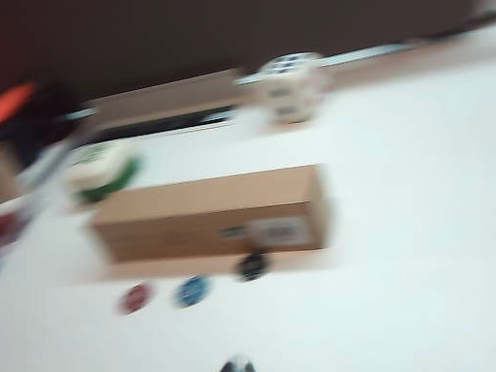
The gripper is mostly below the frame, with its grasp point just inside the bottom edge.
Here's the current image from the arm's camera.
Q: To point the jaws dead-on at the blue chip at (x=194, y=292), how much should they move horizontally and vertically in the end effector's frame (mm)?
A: Left: 91 millimetres and down: 264 millimetres
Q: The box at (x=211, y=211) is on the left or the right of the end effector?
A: Left
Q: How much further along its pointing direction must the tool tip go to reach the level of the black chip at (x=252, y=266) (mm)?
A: 307 millimetres
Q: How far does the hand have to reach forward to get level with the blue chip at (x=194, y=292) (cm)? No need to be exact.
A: 29 centimetres
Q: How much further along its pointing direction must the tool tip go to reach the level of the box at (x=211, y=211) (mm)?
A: 329 millimetres
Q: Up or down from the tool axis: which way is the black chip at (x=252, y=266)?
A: Down
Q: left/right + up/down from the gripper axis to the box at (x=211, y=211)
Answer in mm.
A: Left: 71 millimetres and down: 183 millimetres
